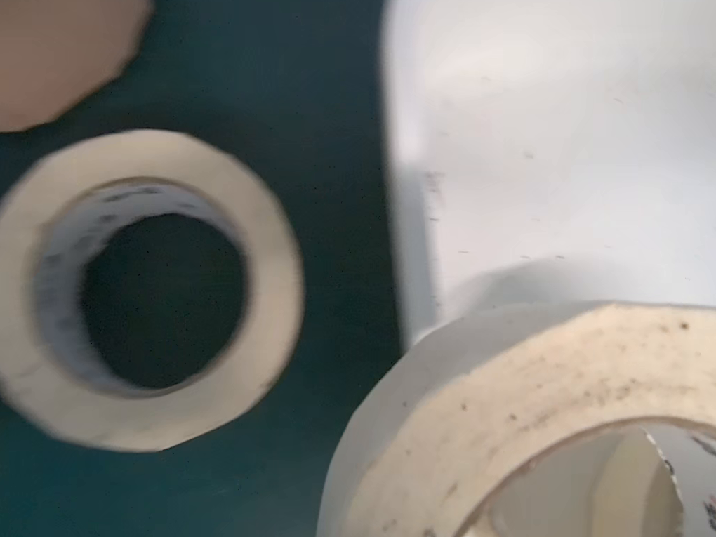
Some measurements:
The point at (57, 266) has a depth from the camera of 8 in.
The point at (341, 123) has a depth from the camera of 9 in.
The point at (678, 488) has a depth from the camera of 4 in.
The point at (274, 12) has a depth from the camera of 9 in.
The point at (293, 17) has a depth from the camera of 9 in.
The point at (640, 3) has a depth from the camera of 9 in.
